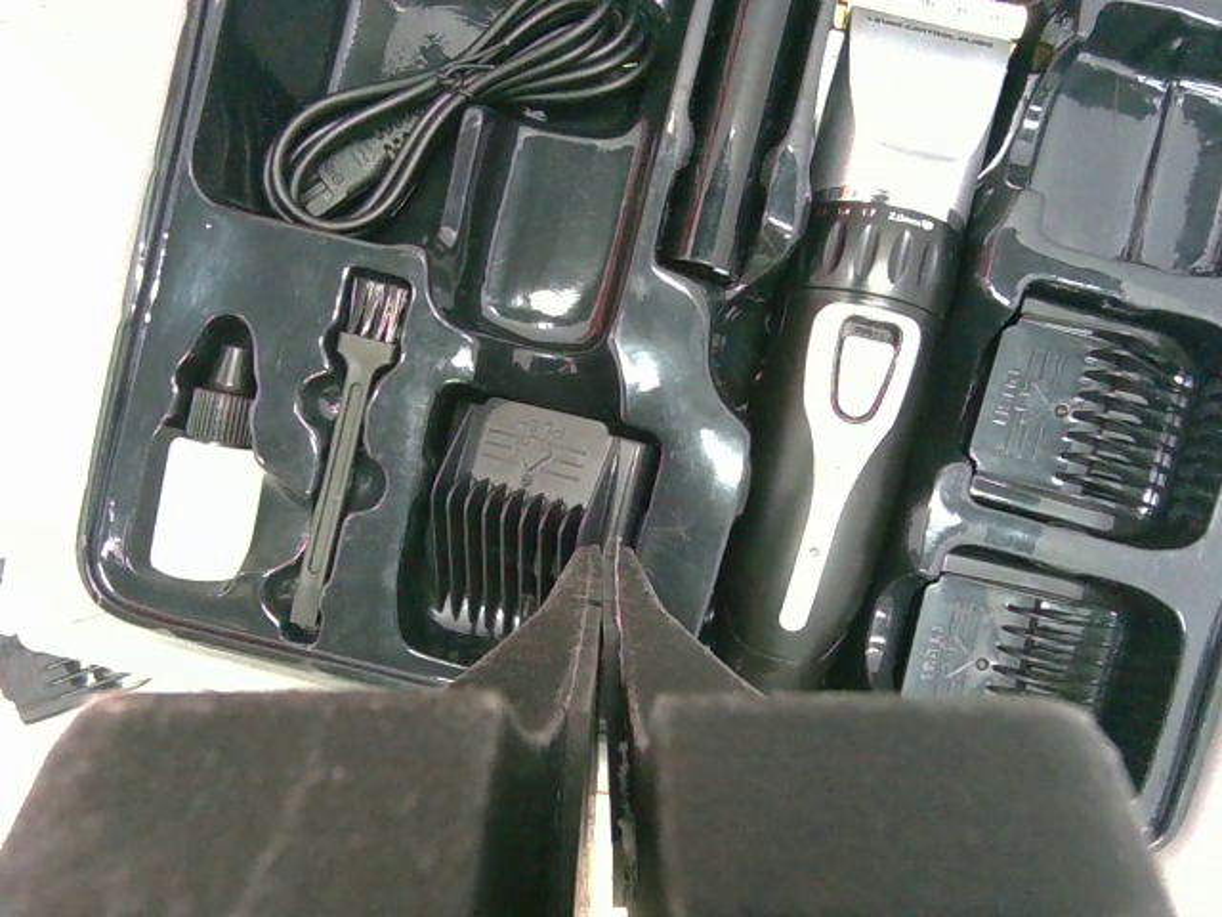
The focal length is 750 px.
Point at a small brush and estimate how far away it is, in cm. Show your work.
Position in the image: (367, 344)
Edge pixels: (303, 628), (382, 282)
Span in pixels = sqrt((382 - 303)^2 + (628 - 282)^2) = 355 px
True span: about 8.0 cm
Depth = focal length * true span / span in pixels = 750 * 8.0 / 355 = 16.9 cm
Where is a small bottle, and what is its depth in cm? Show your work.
Position in the image: (214, 476)
Edge pixels: (194, 580), (237, 347)
Span in pixels = sqrt((237 - 194)^2 + (580 - 347)^2) = 237 px
True span: about 5.4 cm
Depth = focal length * true span / span in pixels = 750 * 5.4 / 237 = 17.1 cm
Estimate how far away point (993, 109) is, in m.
0.17
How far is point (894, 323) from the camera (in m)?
0.17
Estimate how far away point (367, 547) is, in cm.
16.8
